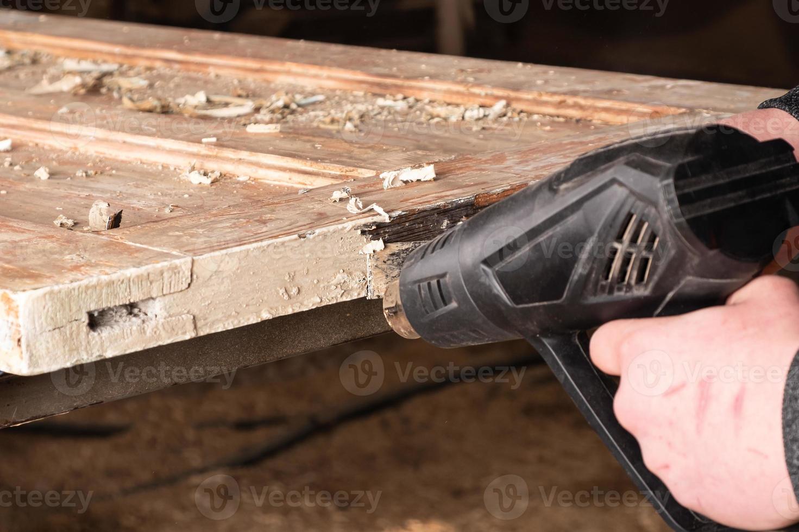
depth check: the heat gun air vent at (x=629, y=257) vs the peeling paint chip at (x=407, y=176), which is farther The peeling paint chip
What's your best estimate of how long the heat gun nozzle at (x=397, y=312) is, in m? About 0.035 m
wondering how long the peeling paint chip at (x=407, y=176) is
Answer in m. About 0.036 m
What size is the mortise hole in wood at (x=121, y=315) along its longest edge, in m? About 0.040 m
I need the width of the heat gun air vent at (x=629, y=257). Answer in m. About 0.024 m
